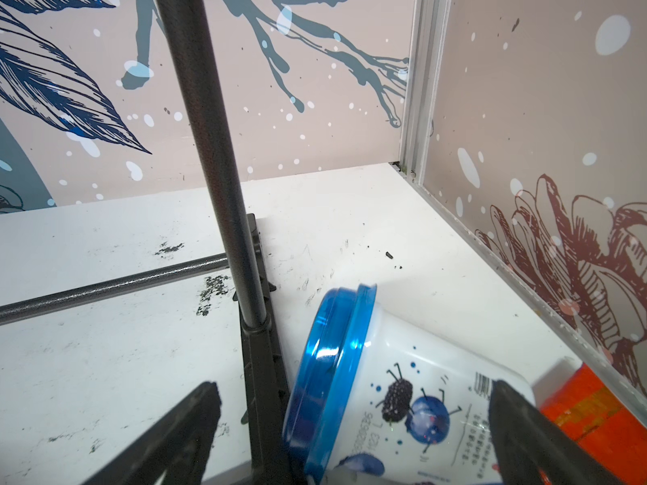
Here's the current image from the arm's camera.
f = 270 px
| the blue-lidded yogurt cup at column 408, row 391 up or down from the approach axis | down |
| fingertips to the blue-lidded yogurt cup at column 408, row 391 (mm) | 43 |
